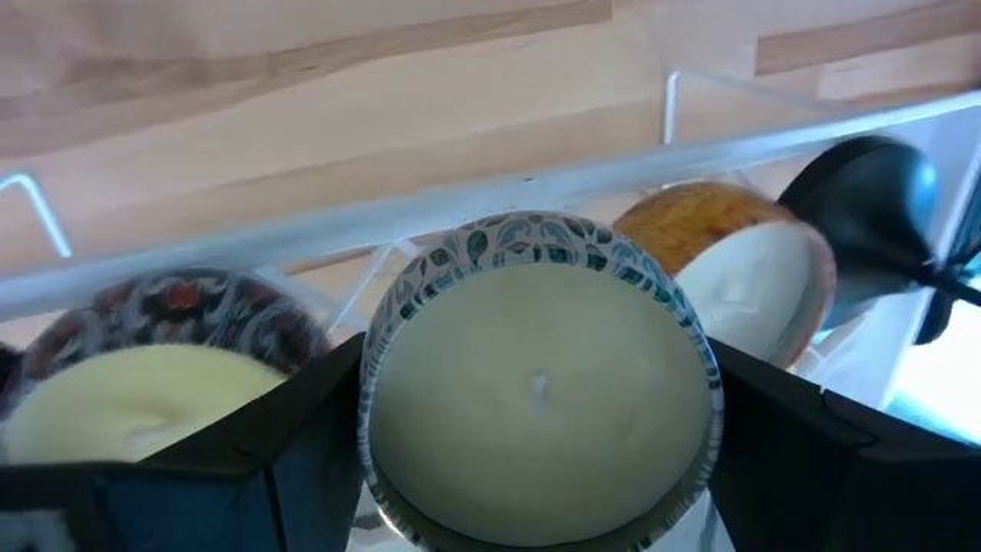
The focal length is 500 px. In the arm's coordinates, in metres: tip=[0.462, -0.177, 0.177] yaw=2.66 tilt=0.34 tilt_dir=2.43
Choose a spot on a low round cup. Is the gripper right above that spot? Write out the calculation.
Low round cup: at (747, 259)
Where the gripper would land: (536, 360)
Offset right in the picture ≈ 0.062 m
Offset up in the picture ≈ 0.012 m
Picture right, in the arm's axes = (cos(yaw), sin(yaw)) = (cos(2.66), sin(2.66)) = (-0.886, 0.463)
Picture up, in the arm's axes = (-sin(yaw), cos(yaw)) = (-0.463, -0.886)
Move = offset right · picture right + offset up · picture up = 0.062 · (-0.886, 0.463) + 0.012 · (-0.463, -0.886) = (-0.060, 0.018) m
New position = tip + move = (0.462, -0.177) + (-0.060, 0.018) = (0.402, -0.159) m
Distance to move = √((-0.060)² + 0.018²) = 0.063 m
Lined up (within 0.02 m)? 0.063 ≥ 0.02, so no
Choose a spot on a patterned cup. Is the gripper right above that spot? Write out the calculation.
Patterned cup: at (475, 313)
Where the gripper would land: (536, 360)
Offset right in the picture ≈ -0.018 m
Offset up in the picture ≈ 0.021 m
Picture right, in the arm's axes = (cos(yaw), sin(yaw)) = (cos(2.66), sin(2.66)) = (-0.886, 0.463)
Picture up, in the arm's axes = (-sin(yaw), cos(yaw)) = (-0.463, -0.886)
Move = offset right · picture right + offset up · picture up = -0.018 · (-0.886, 0.463) + 0.021 · (-0.463, -0.886) = (0.006, -0.027) m
New position = tip + move = (0.462, -0.177) + (0.006, -0.027) = (0.468, -0.204) m
Distance to move = √(0.006² + (-0.027)²) = 0.028 m
Lined up (within 0.02 m)? 0.028 ≥ 0.02, so no
